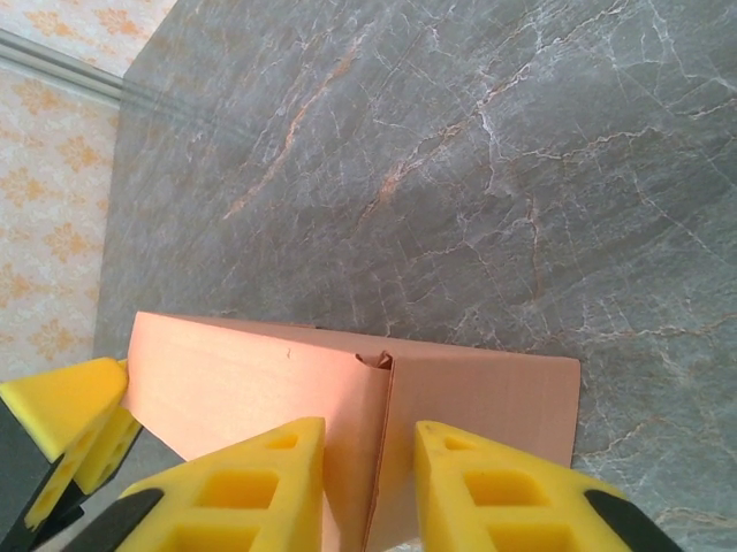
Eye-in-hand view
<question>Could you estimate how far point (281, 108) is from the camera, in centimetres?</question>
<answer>Its depth is about 33.1 cm.</answer>
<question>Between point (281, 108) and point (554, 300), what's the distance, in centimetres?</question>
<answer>About 24.9 cm, straight-line.</answer>
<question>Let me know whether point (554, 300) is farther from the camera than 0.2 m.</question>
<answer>No</answer>
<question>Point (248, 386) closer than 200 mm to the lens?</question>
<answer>Yes</answer>
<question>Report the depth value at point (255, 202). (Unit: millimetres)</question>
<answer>Looks like 338 mm.</answer>
